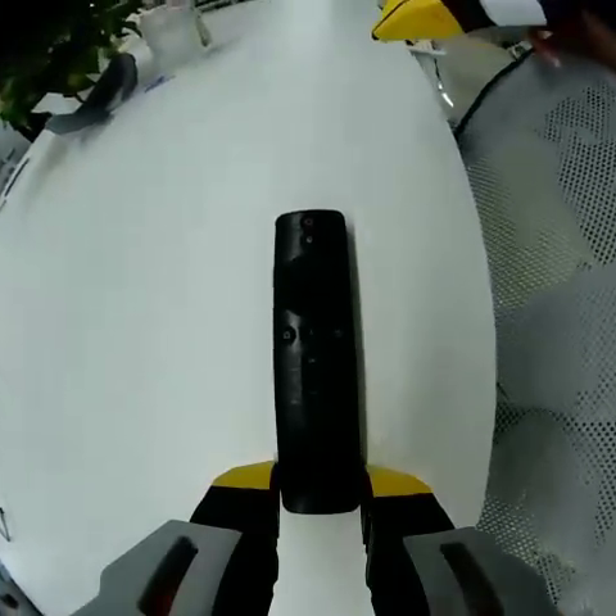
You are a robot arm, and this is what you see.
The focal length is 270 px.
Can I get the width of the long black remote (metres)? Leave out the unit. 0.034
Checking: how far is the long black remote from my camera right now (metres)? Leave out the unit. 0.102
